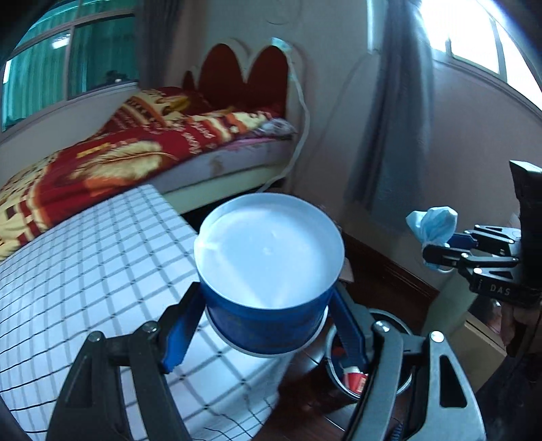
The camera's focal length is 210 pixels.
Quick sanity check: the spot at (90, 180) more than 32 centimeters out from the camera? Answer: Yes.
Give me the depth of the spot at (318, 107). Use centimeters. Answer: 80.3 centimeters.
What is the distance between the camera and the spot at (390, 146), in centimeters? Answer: 52.3 centimeters.
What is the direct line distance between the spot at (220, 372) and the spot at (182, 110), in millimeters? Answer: 1415 millimeters.
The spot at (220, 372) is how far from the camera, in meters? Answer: 0.161 meters.
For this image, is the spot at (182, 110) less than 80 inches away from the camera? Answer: Yes.
